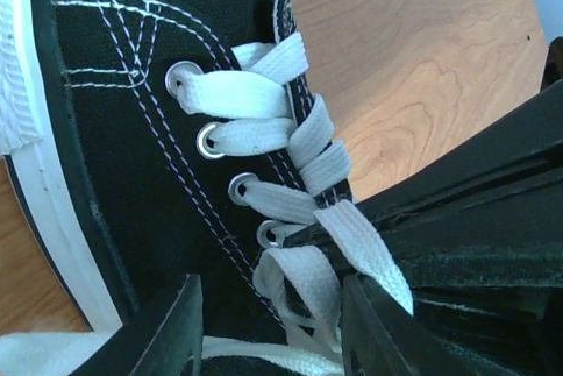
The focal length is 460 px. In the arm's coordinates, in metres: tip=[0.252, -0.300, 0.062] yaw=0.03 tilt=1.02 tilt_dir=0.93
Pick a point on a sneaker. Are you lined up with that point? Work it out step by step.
Sneaker: at (162, 128)
Going straight down, the gripper lands at: (273, 303)
Offset right in the image: about -0.018 m
Offset up in the image: about 0.039 m
Image right, in the arm's axes = (cos(yaw), sin(yaw)) = (cos(0.03), sin(0.03)) = (1.000, 0.030)
Image up, in the arm's axes = (-sin(yaw), cos(yaw)) = (-0.030, 1.000)
Move = offset right * image right + offset up * image up = -0.018 * (1.000, 0.030) + 0.039 * (-0.030, 1.000) = (-0.019, 0.038) m
Goal = tip + move = (0.252, -0.300) + (-0.019, 0.038) = (0.233, -0.262) m
Distance to move = sqrt((-0.019)^2 + 0.038^2) = 0.042 m
Lined up (within 0.02 m)? 0.042 >= 0.02, so no
